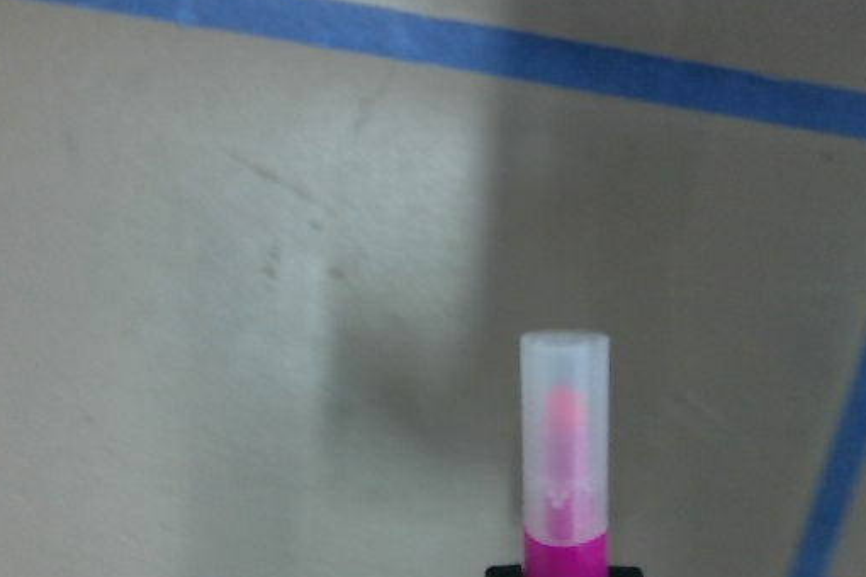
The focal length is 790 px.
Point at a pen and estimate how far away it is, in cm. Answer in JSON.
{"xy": [562, 364], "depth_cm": 14.2}
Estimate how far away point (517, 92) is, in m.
0.18
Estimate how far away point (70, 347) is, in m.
0.20
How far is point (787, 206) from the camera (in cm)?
18.9
